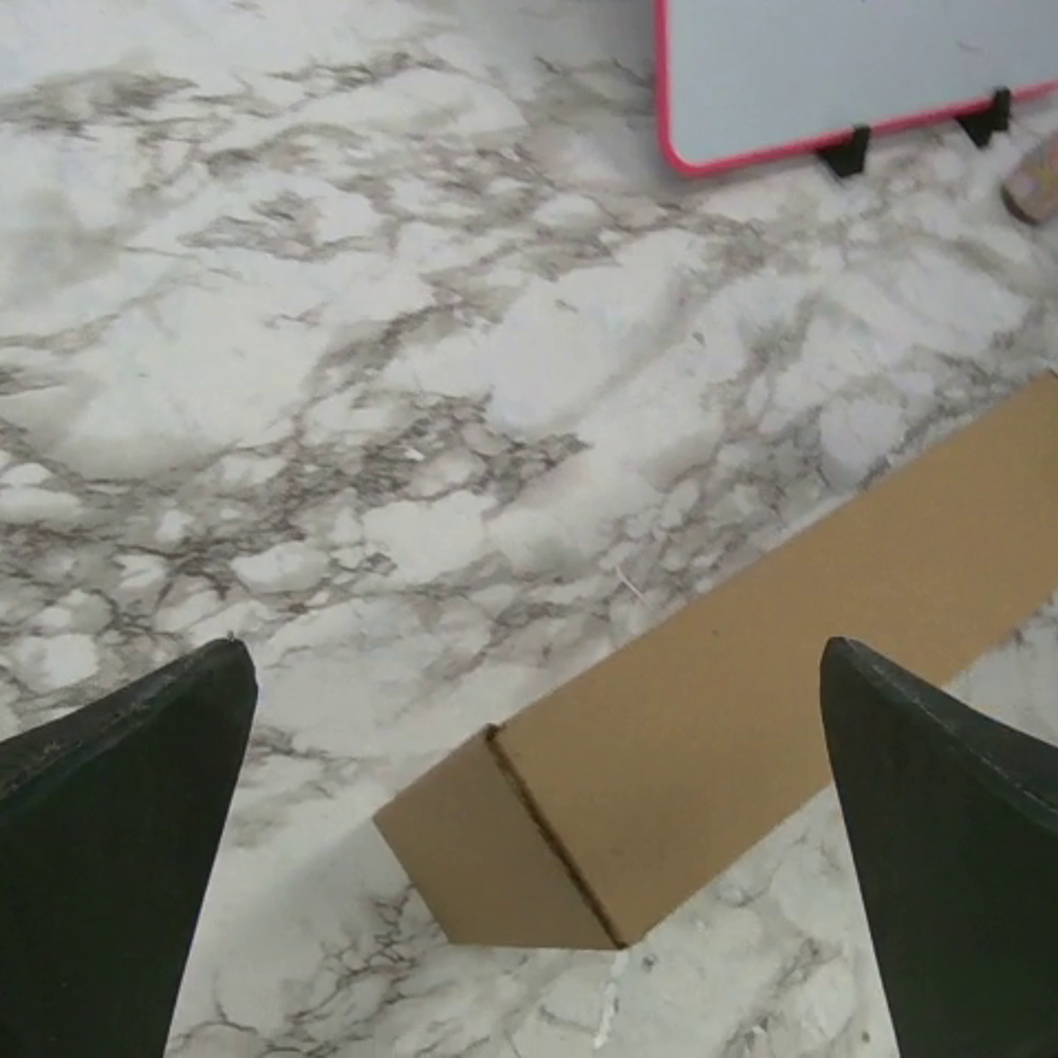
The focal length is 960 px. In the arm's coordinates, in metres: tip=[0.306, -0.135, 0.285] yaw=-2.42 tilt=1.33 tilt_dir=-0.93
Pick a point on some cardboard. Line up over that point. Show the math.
Cardboard: at (600, 803)
Spot straight below the gripper: (341, 867)
Offset right in the image ≈ 0.043 m
Offset up in the image ≈ -0.004 m
Image right, in the arm's axes = (cos(yaw), sin(yaw)) = (cos(-2.42), sin(-2.42)) = (-0.751, -0.661)
Image up, in the arm's axes = (-sin(yaw), cos(yaw)) = (0.661, -0.751)
Move = offset right × image right + offset up × image up = 0.043 × (-0.751, -0.661) + (-0.004) × (0.661, -0.751) = (-0.035, -0.025) m
New position = tip + move = (0.306, -0.135) + (-0.035, -0.025) = (0.271, -0.160) m
Distance to move = √((-0.035)² + (-0.025)²) = 0.043 m
Lined up to begin with (within 0.02 m)? 0.043 ≥ 0.02, so no
